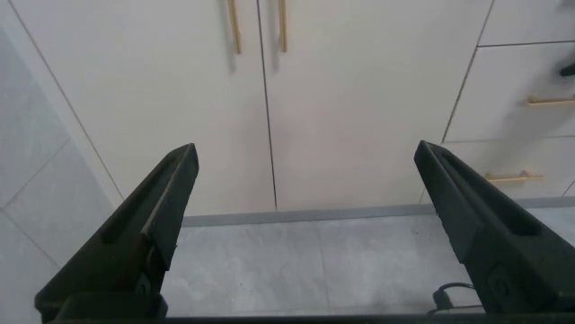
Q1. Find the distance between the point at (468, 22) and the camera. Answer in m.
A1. 0.534 m

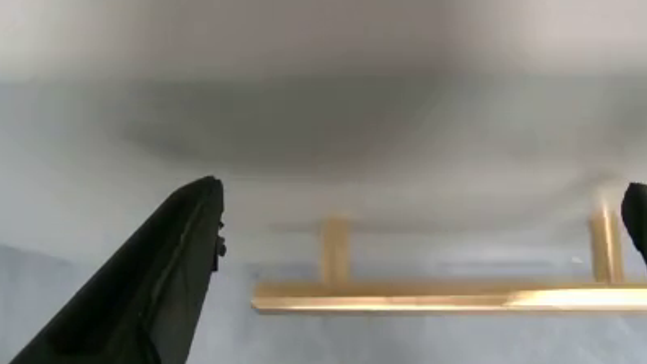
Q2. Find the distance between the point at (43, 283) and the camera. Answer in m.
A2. 0.683 m

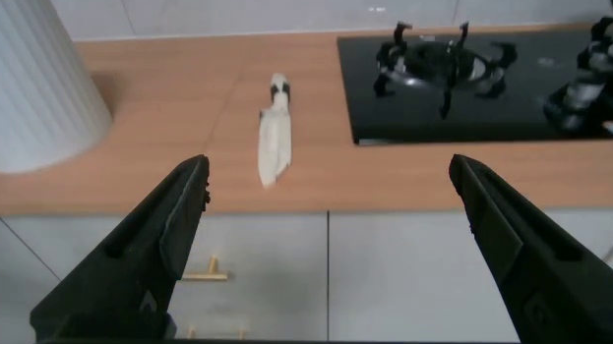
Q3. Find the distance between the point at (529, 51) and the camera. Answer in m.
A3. 0.588 m

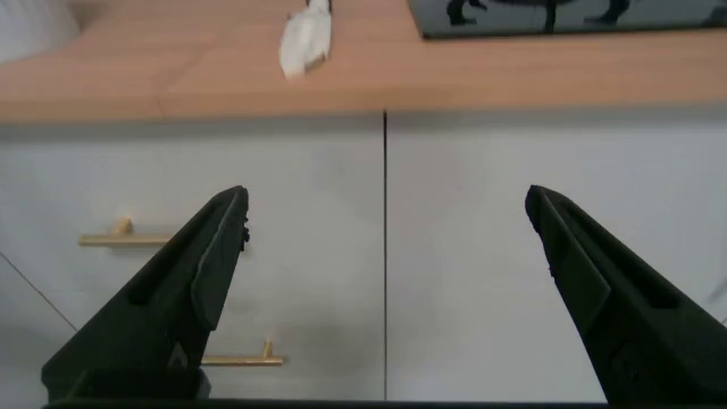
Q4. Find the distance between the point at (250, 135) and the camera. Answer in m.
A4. 0.329 m

